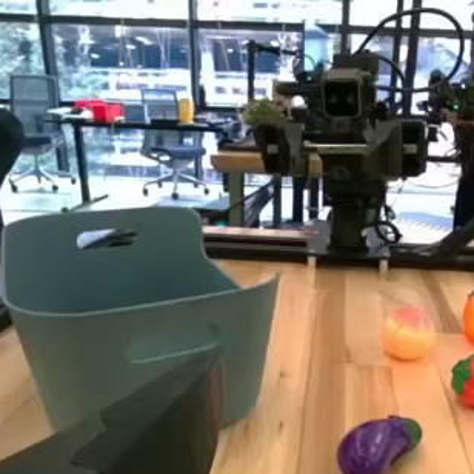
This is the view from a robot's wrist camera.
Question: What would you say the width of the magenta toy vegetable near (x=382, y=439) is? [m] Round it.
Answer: 0.03

